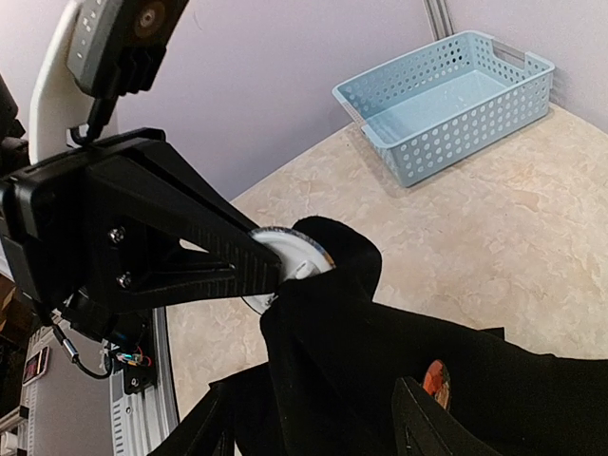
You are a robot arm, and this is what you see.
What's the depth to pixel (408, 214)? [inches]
15.3 inches
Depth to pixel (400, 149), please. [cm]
35.9 centimetres
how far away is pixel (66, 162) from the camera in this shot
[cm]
9.4 centimetres
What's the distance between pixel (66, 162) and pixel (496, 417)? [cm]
31.5 centimetres
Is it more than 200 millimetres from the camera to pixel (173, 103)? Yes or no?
yes
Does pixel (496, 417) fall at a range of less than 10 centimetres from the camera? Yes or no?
no
